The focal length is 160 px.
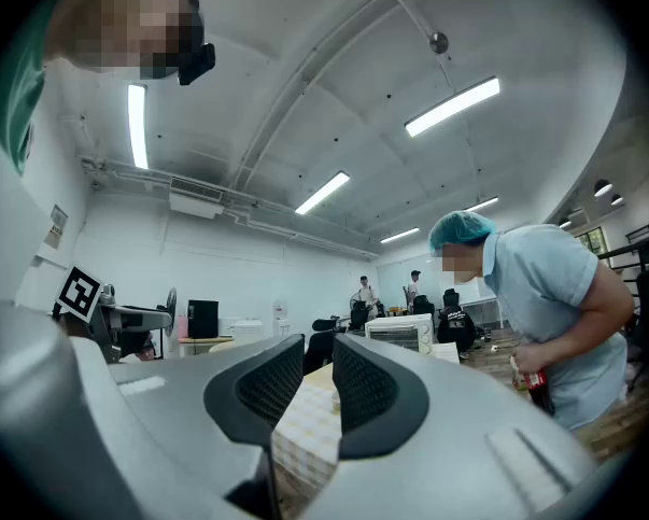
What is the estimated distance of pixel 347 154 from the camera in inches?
104.63

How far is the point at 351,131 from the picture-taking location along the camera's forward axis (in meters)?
2.193

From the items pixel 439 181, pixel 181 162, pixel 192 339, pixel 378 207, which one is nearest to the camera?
pixel 192 339

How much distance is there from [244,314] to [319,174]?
3253 mm

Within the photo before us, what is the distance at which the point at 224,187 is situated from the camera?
2.235 m

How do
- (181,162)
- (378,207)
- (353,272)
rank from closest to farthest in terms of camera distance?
(181,162) < (378,207) < (353,272)

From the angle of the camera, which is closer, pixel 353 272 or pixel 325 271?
pixel 325 271

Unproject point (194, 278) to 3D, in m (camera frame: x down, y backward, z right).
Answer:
(0.362, -2.558, -2.450)

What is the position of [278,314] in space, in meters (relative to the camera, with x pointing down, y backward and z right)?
(1.230, -3.450, -1.026)

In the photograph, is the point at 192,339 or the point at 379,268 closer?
the point at 192,339

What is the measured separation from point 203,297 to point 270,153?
290.9 centimetres

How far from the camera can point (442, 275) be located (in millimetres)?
4243

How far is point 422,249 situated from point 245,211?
5.123 m

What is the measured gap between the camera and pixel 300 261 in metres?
4.257

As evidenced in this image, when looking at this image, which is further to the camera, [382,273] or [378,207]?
[382,273]

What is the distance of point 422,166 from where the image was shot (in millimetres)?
2962

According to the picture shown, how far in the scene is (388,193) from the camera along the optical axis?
3.883 m

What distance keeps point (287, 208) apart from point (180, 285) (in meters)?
2.524

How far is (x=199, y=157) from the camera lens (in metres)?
2.053

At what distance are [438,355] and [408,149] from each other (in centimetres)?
333.6

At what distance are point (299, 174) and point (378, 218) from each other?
311.5cm

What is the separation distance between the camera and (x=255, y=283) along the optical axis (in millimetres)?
3332

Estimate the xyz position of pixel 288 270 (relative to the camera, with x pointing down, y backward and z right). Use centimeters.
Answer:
(26.8, -395.3, -87.8)
